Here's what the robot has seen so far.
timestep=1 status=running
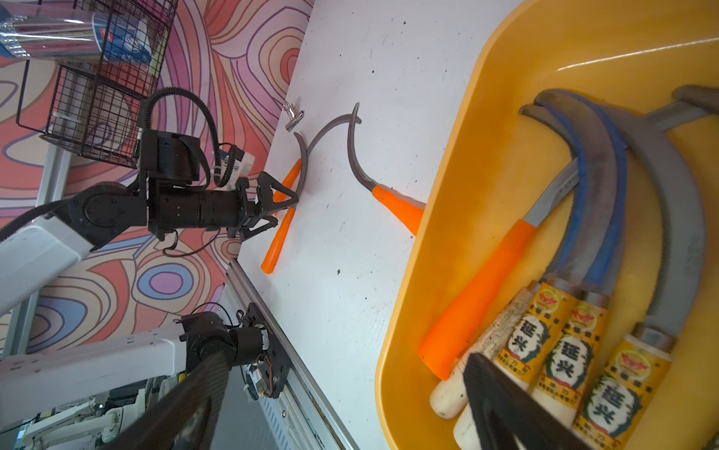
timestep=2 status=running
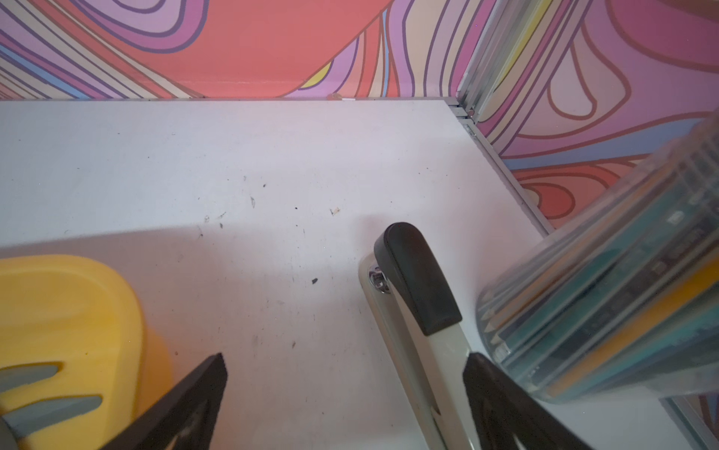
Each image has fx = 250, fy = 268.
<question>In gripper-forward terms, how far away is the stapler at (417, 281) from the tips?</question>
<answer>5.7 cm</answer>
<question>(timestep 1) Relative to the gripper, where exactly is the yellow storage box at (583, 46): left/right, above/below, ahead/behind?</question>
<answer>18.9 cm right, 11.8 cm up and 18.1 cm forward</answer>
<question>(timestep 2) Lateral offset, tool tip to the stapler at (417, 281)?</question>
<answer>4.0 cm right</answer>
